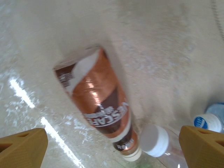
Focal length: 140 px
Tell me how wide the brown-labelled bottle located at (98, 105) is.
Roughly 5.2 centimetres

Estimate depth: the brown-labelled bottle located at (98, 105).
Roughly 13.3 centimetres

